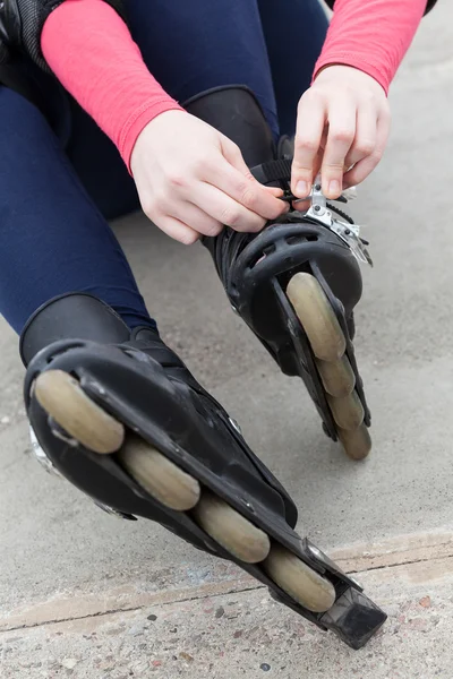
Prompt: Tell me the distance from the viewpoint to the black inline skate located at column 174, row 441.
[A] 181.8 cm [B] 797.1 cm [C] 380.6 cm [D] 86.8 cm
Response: D

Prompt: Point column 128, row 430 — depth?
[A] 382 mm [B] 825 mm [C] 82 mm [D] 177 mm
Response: B

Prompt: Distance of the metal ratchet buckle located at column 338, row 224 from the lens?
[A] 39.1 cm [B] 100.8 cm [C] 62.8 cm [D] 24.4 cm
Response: B

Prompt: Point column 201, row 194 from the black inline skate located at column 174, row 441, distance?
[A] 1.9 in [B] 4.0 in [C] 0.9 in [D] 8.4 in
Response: D

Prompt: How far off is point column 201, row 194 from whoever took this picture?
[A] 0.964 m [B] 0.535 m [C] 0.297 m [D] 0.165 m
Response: A

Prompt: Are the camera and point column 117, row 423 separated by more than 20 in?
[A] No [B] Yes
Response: B

